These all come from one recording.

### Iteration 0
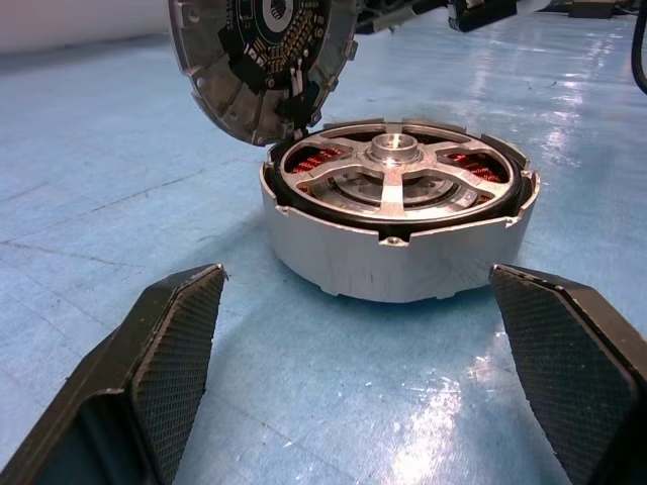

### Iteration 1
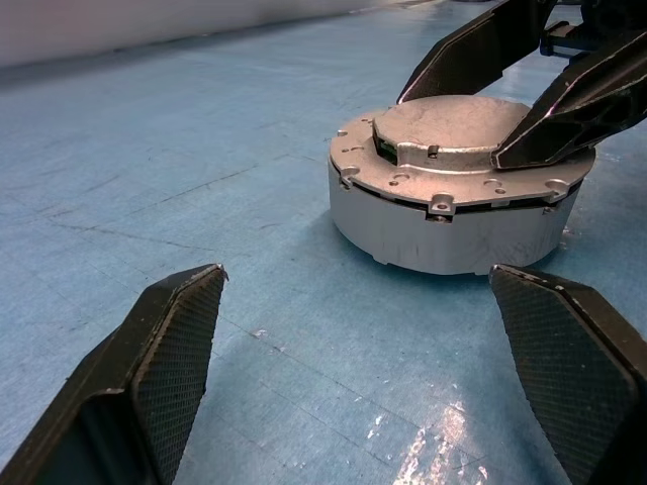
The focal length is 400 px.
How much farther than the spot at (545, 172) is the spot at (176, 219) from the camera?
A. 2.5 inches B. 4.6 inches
A.

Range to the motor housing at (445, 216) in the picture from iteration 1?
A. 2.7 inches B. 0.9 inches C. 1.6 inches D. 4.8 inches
D.

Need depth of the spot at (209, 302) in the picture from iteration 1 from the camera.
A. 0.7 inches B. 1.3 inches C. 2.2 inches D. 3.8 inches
D.

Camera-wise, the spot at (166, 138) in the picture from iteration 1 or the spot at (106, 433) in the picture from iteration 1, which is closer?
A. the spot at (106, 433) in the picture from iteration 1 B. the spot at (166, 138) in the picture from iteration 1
A.

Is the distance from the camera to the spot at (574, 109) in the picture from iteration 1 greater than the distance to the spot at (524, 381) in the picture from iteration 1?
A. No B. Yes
B.

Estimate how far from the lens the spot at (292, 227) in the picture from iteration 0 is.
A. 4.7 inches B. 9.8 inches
A.

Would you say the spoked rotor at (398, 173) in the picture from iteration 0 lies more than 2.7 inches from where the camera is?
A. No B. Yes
B.

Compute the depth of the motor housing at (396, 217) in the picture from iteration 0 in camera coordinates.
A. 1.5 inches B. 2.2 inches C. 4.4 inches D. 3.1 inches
C.

